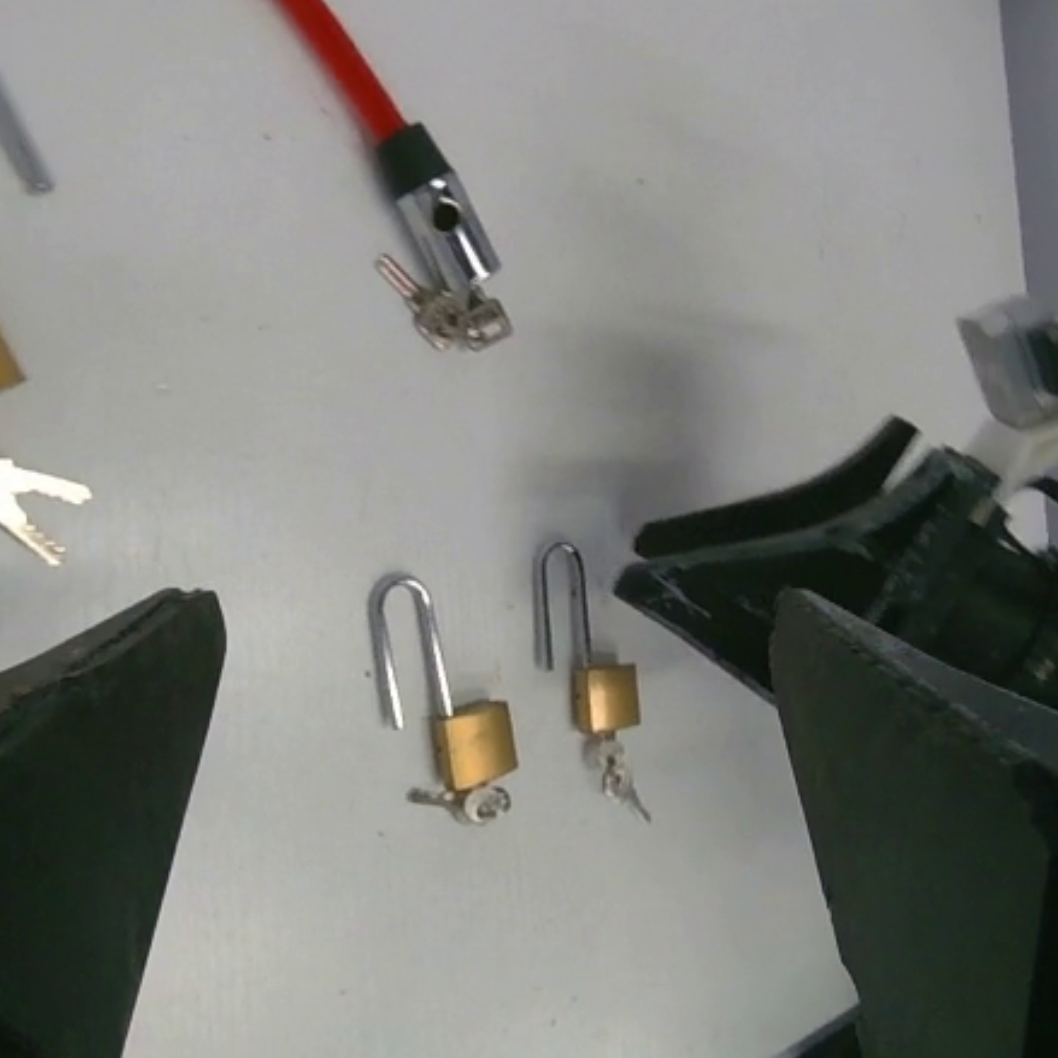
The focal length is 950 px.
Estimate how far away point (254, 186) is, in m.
0.316
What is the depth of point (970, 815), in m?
0.085
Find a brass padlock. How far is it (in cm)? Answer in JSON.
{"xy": [471, 738], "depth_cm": 34.0}
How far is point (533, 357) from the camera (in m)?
0.391
